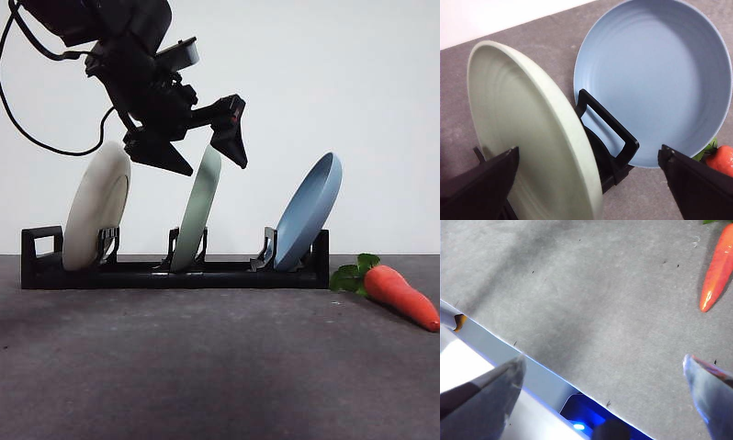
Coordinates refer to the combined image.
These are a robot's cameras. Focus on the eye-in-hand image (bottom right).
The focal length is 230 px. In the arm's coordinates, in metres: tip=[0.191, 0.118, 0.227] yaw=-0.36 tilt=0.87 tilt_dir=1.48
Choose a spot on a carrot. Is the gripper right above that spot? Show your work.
Carrot: pixel (725, 258)
Where the gripper would land: (652, 402)
Gap right in the picture: about 0.123 m
Gap up in the picture: about 0.184 m
Picture right, in the arm's axes = (cos(yaw), sin(yaw)) = (cos(-0.36), sin(-0.36)) = (0.936, -0.352)
Picture up, in the arm's axes = (-sin(yaw), cos(yaw)) = (0.352, 0.936)
Move = gap right * picture right + gap up * picture up = 0.123 * (0.936, -0.352) + 0.184 * (0.352, 0.936) = (0.180, 0.129) m
New position = tip + move = (0.191, 0.118) + (0.180, 0.129) = (0.371, 0.247) m
Distance to move = sqrt(0.180^2 + 0.129^2) = 0.221 m
Lined up (within 0.02 m)? 0.221 >= 0.02, so no
